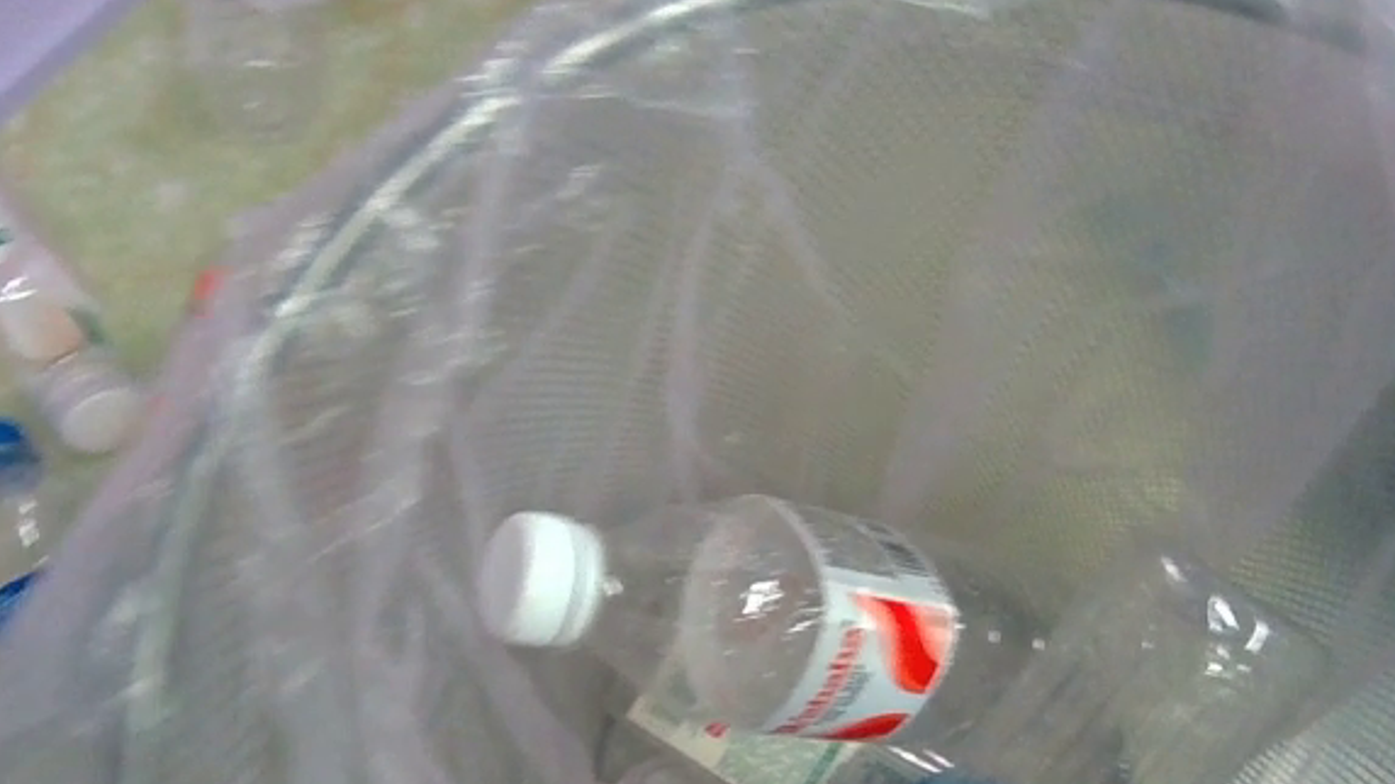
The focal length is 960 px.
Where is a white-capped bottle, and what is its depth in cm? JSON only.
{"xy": [807, 619], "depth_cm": 24.2}
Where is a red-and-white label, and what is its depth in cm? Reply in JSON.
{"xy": [889, 617], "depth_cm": 25.4}
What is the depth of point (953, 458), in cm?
31.8
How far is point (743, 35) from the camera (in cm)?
17.9
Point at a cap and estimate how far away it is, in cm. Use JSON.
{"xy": [541, 568], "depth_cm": 22.2}
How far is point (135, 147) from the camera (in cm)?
52.2
